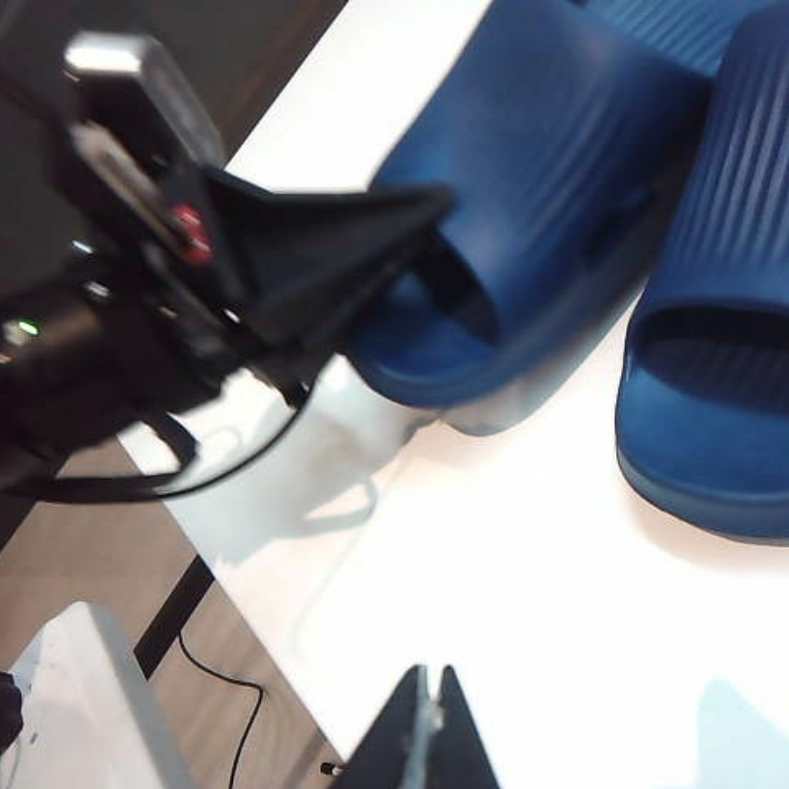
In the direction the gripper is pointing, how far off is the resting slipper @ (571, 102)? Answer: 8 in.
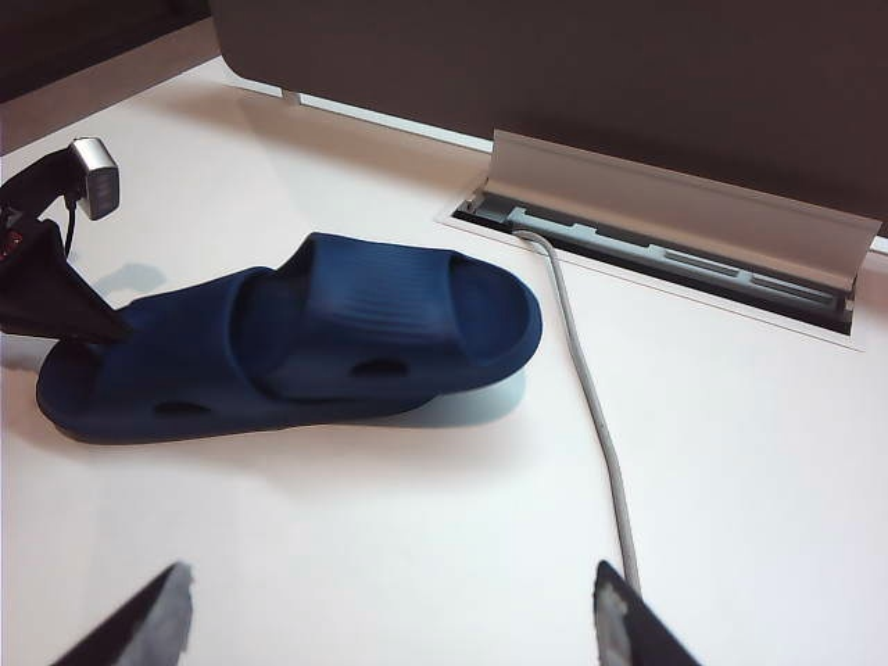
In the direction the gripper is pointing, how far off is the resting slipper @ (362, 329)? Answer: 10 in.
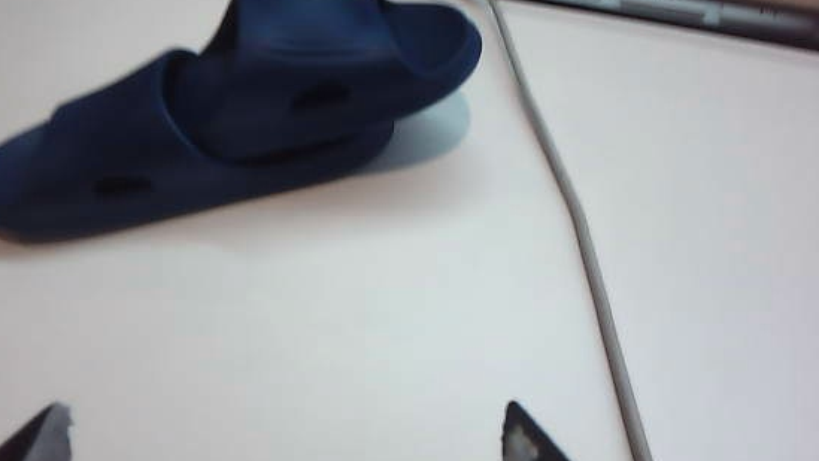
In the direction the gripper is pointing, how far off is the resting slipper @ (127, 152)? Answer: 11 in.
